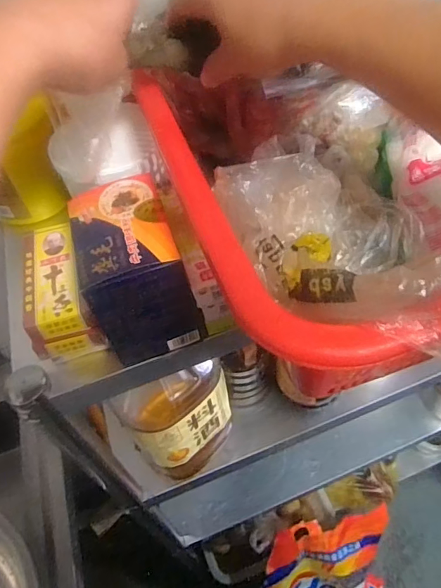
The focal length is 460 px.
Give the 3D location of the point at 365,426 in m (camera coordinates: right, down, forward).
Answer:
(0.361, 0.327, 1.161)

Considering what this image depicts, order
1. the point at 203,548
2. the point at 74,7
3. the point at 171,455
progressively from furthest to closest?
the point at 203,548 > the point at 171,455 > the point at 74,7

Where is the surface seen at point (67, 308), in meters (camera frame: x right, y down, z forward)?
(-0.131, 0.012, 0.398)

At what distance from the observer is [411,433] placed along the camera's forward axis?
114.6 cm

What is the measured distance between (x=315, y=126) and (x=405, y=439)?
3.172 ft

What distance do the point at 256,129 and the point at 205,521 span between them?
0.900m

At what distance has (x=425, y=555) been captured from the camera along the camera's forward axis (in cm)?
142.8

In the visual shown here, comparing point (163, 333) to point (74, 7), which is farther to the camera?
point (163, 333)

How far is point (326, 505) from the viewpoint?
1.288 m

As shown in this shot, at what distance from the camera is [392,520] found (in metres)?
1.450

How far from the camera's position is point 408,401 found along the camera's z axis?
1176 millimetres

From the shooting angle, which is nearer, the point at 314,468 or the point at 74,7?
the point at 74,7

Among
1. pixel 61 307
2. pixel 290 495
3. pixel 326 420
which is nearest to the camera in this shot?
pixel 61 307

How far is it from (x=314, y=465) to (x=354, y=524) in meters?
0.225

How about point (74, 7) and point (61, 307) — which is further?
point (61, 307)

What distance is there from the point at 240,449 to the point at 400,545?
3.152ft

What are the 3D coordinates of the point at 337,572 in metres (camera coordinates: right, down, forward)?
(0.287, 0.679, 1.171)

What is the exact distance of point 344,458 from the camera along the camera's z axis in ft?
3.646

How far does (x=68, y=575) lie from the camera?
0.717 meters

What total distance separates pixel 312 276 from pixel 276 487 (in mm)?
964

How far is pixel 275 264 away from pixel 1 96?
172 mm

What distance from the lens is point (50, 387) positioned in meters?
0.437

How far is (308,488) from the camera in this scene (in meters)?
1.094
